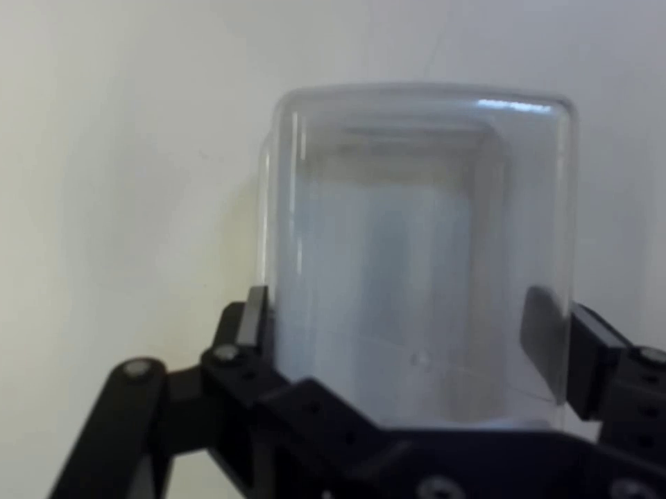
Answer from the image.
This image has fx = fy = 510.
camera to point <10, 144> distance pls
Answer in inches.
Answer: 8.4 inches
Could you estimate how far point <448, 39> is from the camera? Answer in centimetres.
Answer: 21.0 centimetres
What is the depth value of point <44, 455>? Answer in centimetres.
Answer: 22.1 centimetres
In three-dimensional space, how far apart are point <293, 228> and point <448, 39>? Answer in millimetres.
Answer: 99 millimetres
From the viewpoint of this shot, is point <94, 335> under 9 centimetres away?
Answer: no
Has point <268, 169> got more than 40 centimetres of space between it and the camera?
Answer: no
